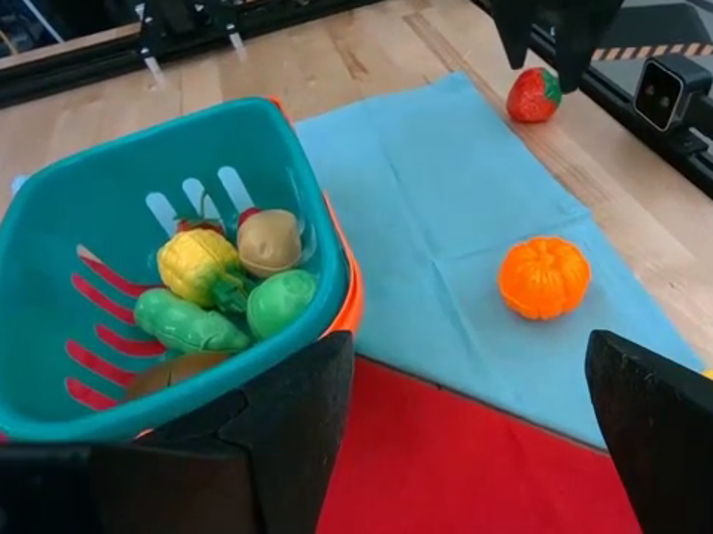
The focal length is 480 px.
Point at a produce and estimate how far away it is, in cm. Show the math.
Location: (281, 297)
Edges: (250, 325), (309, 273)
Span in pixels = √((309 − 250)² + (325 − 273)²) = 79 px
Real span ≈ 4.4 cm
Distance from the camera = focal length × real span ÷ span in pixels = 480 × 4.4 ÷ 79 = 26.7 cm
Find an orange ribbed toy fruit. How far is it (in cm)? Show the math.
Location: (545, 269)
Edges: (503, 295), (586, 259)
Span in pixels = √((586 − 503)² + (295 − 259)²) = 90 px
Real span ≈ 5.2 cm
Distance from the camera = focal length × real span ÷ span in pixels = 480 × 5.2 ÷ 90 = 27.7 cm
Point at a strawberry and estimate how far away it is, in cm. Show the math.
Location: (535, 95)
Edges: (534, 68), (534, 122)
Span in pixels = 122 − 68 = 54 px
Real span ≈ 4.3 cm
Distance from the camera = focal length × real span ÷ span in pixels = 480 × 4.3 ÷ 54 = 38.2 cm
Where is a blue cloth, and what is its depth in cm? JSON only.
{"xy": [440, 186], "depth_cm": 38.7}
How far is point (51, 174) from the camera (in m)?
0.298
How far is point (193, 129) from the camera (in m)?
0.331
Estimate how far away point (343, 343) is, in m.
0.097
